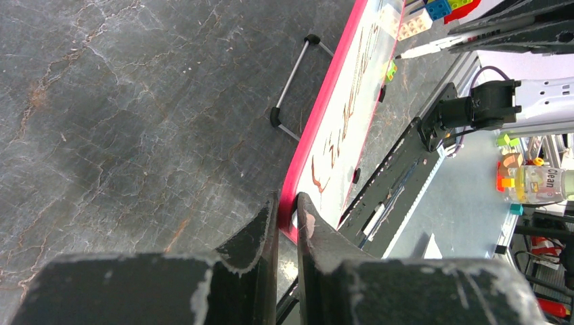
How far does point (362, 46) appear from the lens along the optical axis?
0.196 m

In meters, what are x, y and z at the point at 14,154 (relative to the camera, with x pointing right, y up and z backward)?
(-0.221, 0.007, -0.231)

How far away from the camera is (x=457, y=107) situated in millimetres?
607

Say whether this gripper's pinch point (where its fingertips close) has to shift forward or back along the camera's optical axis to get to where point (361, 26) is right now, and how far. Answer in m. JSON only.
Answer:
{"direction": "forward", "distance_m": 0.026}

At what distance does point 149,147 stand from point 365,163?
0.336 metres

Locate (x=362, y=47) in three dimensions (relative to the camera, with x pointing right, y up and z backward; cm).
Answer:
(4.8, 7.8, -19.6)

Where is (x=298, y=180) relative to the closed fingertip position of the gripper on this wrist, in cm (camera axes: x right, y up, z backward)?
(0.5, 1.1, 1.3)

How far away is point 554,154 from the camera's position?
1140 mm

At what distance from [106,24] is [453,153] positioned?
69.5cm

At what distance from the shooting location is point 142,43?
0.953ft

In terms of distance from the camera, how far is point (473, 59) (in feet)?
2.609

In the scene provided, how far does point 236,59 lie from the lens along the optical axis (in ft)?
1.158

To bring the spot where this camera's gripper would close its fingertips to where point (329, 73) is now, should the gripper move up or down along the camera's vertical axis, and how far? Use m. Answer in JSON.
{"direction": "up", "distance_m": 0.066}

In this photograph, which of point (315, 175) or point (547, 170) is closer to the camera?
point (315, 175)

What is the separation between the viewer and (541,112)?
1.633ft

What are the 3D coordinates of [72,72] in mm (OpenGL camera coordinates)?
(-193, 80, -256)

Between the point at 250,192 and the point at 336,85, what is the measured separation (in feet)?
0.760

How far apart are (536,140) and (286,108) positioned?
110.2 cm

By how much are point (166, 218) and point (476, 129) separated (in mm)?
609

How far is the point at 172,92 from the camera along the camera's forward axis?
1.004 ft

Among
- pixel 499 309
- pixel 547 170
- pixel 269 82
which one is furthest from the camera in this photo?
pixel 547 170

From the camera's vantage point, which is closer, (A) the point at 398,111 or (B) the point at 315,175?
(B) the point at 315,175

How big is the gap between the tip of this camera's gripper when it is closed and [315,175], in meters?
0.026

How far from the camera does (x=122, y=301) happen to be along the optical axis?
0.031 meters

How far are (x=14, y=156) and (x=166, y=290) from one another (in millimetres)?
289

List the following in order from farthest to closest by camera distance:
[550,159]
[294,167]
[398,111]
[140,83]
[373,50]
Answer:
1. [550,159]
2. [398,111]
3. [140,83]
4. [373,50]
5. [294,167]

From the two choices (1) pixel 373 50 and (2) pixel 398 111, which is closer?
(1) pixel 373 50
